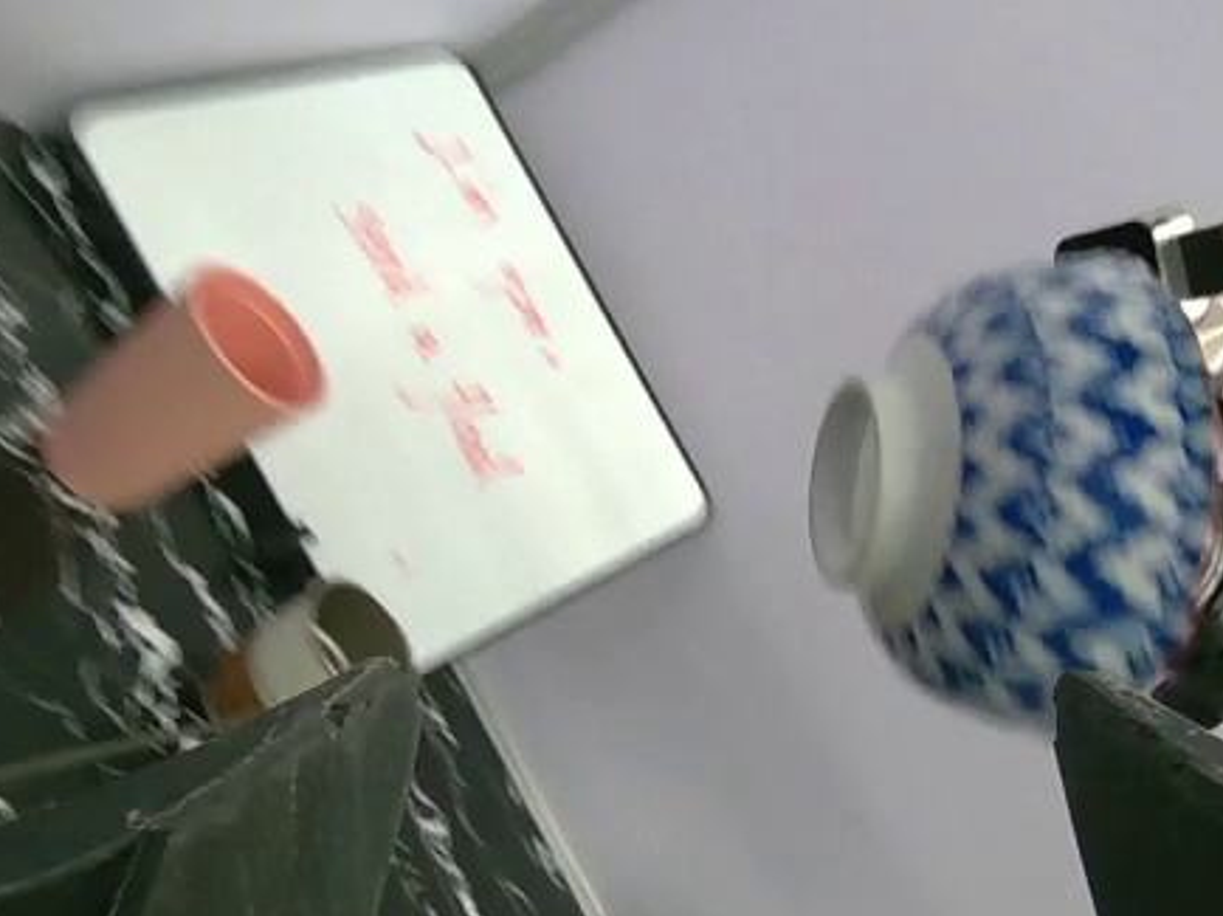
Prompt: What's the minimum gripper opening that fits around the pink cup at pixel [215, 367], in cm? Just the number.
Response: 7.5

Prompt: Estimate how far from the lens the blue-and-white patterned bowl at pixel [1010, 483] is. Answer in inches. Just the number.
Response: 8.8

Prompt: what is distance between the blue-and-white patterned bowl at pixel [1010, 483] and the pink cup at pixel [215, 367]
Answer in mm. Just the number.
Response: 439

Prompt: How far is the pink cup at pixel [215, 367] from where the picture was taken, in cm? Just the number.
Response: 52.5

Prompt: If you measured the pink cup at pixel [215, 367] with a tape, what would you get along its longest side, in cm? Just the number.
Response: 14.6

